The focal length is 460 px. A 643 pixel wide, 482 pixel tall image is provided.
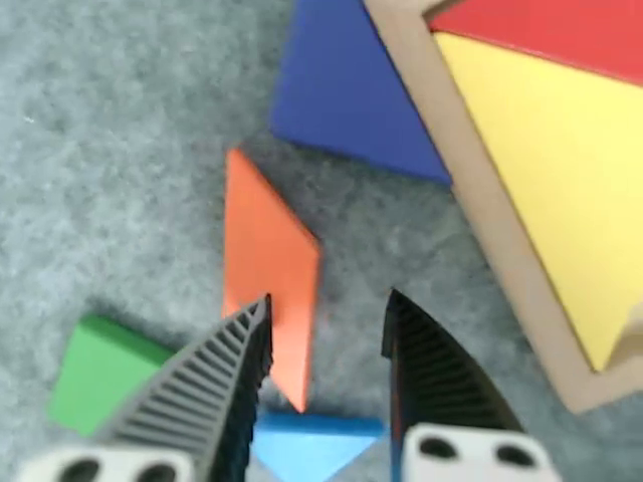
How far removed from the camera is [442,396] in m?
0.086

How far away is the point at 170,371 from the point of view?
0.296 ft

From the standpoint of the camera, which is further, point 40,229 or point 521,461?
point 40,229

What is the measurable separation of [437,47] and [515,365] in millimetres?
91

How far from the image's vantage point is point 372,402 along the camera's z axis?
5.58 inches

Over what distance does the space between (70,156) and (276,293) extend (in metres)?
0.066

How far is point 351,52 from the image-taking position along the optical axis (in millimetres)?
102

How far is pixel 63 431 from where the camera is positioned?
0.156 meters

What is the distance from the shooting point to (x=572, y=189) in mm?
108

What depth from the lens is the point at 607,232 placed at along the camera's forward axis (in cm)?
11.0

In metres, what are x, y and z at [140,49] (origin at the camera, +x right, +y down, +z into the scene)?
(-0.042, -0.046, 0.113)

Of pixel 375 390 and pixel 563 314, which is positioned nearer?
pixel 563 314

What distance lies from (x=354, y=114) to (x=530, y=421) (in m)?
0.105

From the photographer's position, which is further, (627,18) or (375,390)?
(375,390)

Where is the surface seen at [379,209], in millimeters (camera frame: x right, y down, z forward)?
(18, -7, 121)

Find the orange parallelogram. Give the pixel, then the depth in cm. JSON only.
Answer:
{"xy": [269, 265], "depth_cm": 11.1}

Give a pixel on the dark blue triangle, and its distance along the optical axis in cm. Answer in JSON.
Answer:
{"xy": [352, 95], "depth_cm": 10.5}

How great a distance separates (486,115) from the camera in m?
0.104

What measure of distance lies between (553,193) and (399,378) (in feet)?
0.190

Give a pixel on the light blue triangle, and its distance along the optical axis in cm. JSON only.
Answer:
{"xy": [312, 442], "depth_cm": 13.7}
